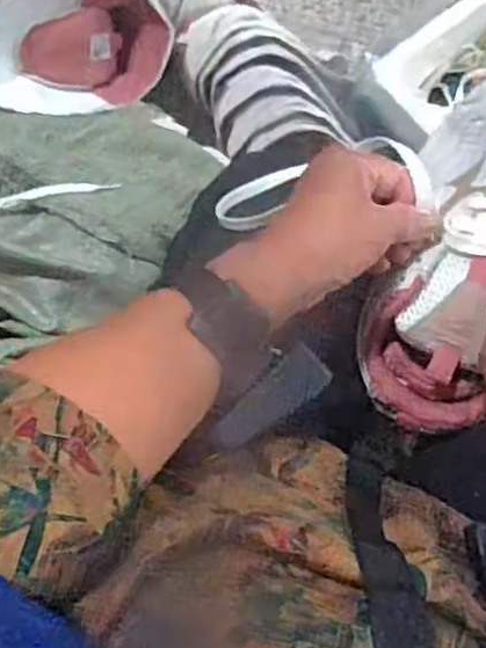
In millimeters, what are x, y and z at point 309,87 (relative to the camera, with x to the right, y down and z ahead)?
(76, -270, 817)

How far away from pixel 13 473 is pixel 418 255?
26.9 cm

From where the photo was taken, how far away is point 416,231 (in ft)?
1.331

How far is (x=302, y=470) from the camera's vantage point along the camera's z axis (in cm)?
41.6

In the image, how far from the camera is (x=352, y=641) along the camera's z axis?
287 mm

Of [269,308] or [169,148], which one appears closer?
[269,308]

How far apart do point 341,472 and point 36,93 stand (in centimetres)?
52.3

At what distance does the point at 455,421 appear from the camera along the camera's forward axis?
44.0 centimetres

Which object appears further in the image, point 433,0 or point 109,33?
point 433,0

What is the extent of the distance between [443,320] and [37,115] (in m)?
0.497

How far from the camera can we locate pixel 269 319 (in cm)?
37.3

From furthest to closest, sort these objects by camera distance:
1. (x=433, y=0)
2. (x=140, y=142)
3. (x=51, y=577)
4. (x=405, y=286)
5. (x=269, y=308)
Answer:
1. (x=433, y=0)
2. (x=140, y=142)
3. (x=405, y=286)
4. (x=269, y=308)
5. (x=51, y=577)

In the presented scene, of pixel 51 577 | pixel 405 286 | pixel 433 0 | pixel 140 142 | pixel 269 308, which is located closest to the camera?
pixel 51 577

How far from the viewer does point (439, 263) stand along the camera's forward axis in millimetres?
437

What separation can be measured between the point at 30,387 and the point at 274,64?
601 millimetres

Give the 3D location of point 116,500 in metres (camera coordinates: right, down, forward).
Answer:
(-0.057, 0.080, 0.330)

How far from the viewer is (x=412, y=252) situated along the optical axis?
44.3 cm

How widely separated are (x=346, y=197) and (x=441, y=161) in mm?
142

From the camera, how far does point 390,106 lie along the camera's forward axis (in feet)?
2.627

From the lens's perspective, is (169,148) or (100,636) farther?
(169,148)

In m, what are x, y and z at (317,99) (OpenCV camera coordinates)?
(0.085, -0.257, 0.816)

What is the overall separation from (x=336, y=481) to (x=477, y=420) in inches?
3.79

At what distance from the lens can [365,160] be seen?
402 mm
